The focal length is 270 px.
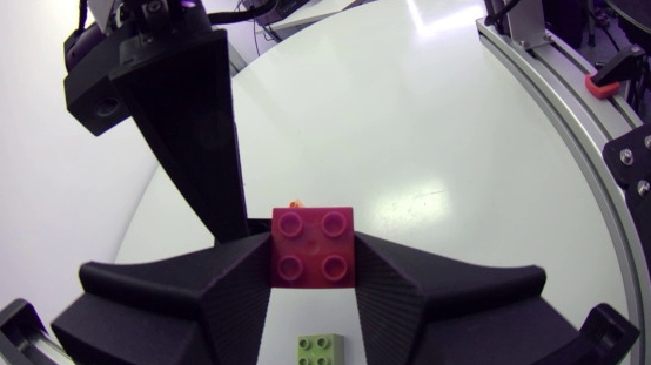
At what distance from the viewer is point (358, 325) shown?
0.626 ft

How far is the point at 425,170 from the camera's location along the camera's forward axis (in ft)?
0.812

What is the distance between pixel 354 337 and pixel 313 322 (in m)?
0.042

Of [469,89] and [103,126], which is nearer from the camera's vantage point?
[103,126]

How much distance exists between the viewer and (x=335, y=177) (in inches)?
11.97

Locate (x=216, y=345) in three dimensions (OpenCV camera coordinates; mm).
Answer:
(-21, 33, 43)

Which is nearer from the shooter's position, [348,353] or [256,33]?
[348,353]

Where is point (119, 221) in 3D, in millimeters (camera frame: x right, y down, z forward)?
(-557, 116, 564)

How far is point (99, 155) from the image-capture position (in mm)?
537

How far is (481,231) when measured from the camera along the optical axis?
0.185 m

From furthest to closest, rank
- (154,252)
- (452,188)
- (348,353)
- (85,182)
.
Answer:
(85,182), (154,252), (452,188), (348,353)

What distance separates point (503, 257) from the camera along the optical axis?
16.4cm

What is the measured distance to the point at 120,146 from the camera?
0.609 meters

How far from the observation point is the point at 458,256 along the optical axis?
0.607 feet

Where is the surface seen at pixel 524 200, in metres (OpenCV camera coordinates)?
(0.165, 0.017, 0.176)

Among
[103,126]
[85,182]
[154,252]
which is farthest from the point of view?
[85,182]

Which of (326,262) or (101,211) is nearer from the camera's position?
(326,262)

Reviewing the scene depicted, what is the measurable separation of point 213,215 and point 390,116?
275 millimetres

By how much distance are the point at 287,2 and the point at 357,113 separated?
103.5 centimetres

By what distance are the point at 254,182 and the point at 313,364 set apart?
0.893 ft

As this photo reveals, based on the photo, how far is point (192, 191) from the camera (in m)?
0.088

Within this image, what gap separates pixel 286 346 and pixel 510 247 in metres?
0.204

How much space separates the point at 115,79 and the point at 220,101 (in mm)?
43
